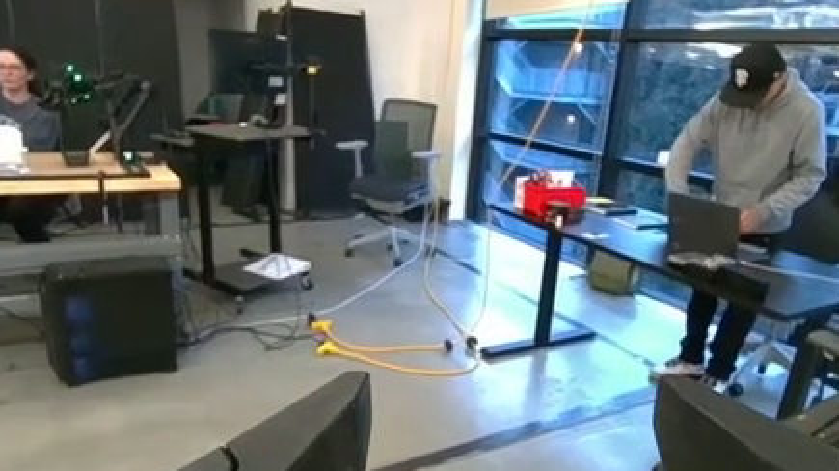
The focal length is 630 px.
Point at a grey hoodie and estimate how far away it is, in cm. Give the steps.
Pixel: (762, 141)
Endpoints: (698, 114), (824, 173)
Apparent span = √((824 − 698)² + (173 − 114)²) = 139 px
Actual span ≈ 52.8 cm
Depth = focal length × actual span ÷ apparent span = 630 × 52.8 ÷ 139 = 239.3 cm
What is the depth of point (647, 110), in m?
4.314
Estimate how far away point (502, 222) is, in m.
5.502
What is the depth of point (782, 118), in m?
2.239
